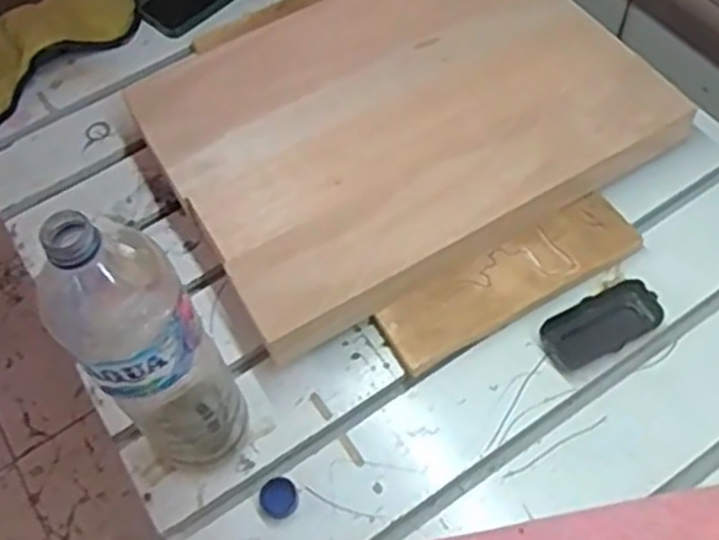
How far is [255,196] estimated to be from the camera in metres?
0.770

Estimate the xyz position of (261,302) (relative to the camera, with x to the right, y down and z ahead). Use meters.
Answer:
(-0.085, 0.028, 0.709)

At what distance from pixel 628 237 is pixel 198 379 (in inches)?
16.71

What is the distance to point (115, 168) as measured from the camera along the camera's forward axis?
89.9cm

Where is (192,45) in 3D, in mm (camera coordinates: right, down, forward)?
(-202, -273, 974)

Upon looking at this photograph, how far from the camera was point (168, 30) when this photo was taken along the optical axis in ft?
3.258

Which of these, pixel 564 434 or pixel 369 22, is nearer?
pixel 564 434

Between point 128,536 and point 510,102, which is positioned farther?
point 128,536

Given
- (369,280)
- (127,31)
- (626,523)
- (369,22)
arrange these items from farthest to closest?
(127,31), (369,22), (369,280), (626,523)

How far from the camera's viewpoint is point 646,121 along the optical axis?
0.772m

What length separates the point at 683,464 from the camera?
2.214ft

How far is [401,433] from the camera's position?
2.331 ft

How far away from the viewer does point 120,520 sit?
147.8cm

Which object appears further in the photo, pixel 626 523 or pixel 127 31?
pixel 127 31

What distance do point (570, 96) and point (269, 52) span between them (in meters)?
0.328

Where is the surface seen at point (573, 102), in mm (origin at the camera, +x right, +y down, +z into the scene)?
(214, -167, 797)

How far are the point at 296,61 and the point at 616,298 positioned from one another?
0.414m

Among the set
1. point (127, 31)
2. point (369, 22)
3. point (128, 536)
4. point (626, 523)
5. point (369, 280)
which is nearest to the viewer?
point (626, 523)

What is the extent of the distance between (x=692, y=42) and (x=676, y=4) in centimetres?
5.6

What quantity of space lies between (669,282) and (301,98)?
41.0cm

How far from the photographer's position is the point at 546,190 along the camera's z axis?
75.1 centimetres

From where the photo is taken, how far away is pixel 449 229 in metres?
0.738

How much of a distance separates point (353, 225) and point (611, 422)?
28.7cm
